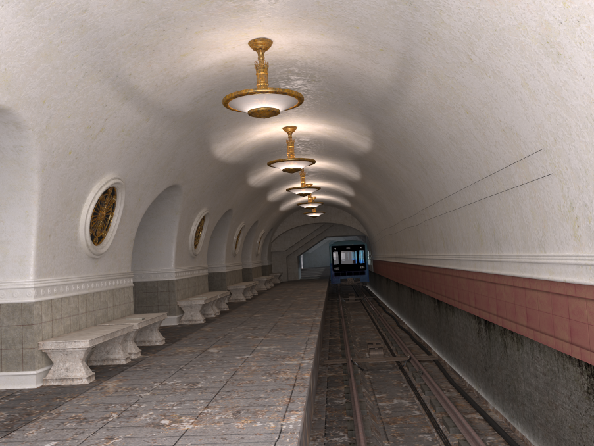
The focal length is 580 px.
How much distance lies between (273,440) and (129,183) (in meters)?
5.81

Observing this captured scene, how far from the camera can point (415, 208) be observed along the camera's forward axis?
13112 mm

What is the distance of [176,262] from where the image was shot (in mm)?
12903

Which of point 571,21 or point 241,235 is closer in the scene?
point 571,21

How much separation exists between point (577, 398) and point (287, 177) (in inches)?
561

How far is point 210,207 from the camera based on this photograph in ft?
48.5

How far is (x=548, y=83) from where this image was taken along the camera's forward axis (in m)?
4.55

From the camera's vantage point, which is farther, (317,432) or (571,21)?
(317,432)

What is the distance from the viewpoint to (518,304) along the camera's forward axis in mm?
6805

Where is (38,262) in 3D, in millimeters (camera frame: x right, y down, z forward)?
(-3036, 467, 6855)

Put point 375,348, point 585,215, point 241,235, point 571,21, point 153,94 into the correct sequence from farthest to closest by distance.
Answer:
point 241,235 → point 375,348 → point 153,94 → point 585,215 → point 571,21

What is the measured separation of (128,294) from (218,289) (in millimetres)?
8922

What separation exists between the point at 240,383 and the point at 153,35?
386 cm

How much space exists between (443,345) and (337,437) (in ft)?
17.9

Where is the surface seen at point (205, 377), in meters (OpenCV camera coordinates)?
(-1.06, 1.78, 6.75)

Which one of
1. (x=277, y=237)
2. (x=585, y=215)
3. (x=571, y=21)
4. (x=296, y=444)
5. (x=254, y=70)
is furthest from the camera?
(x=277, y=237)

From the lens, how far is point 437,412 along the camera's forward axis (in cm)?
847

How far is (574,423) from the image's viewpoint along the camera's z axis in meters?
5.63

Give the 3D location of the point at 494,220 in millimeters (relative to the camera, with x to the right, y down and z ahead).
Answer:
(2506, -38, 7408)

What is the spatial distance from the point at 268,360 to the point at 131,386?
186cm

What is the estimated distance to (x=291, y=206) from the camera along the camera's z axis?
90.9ft

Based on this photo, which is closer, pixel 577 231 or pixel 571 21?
pixel 571 21

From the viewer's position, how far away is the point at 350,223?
31.0m
